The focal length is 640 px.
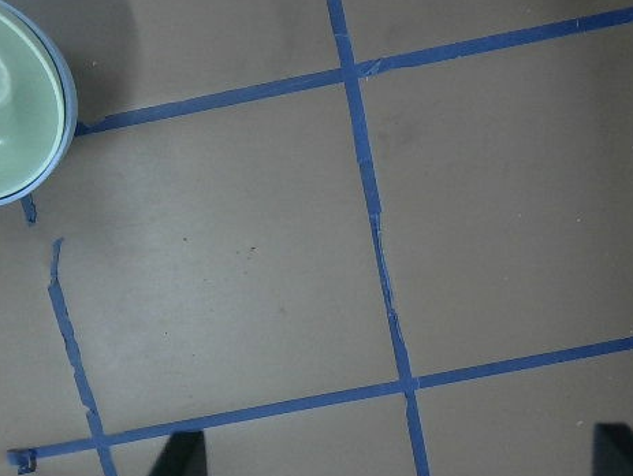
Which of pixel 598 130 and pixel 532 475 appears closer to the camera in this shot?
pixel 598 130

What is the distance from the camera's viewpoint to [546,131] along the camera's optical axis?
1.444 feet

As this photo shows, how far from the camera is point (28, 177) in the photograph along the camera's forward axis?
0.417 metres

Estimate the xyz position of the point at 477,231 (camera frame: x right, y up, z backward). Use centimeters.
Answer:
(11.8, 0.4, -46.2)

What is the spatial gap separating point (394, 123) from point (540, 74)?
107mm

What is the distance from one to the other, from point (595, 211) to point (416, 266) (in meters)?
0.136

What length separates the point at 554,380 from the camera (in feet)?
1.607

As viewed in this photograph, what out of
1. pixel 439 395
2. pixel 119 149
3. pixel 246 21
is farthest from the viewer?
pixel 439 395

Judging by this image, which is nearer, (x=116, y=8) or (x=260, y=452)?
(x=116, y=8)

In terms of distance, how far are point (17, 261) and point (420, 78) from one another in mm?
325

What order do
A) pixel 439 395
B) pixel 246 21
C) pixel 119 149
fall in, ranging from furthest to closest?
pixel 439 395 > pixel 119 149 > pixel 246 21

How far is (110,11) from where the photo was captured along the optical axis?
1.433ft

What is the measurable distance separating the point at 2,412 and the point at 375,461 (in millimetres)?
297

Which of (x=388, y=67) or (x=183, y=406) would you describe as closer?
(x=388, y=67)

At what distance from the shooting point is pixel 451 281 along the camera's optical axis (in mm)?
473

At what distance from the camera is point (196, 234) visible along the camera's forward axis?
473 mm

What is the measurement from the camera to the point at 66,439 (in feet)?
1.711

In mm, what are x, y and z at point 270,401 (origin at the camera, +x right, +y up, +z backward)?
(-36, -127, -505)

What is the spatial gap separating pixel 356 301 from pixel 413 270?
0.162 feet

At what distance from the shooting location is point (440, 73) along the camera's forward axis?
43.4cm

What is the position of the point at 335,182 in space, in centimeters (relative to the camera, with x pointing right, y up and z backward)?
(1.4, 4.0, -45.8)

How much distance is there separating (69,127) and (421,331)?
285 mm

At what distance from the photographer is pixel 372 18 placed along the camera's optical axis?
0.428 m
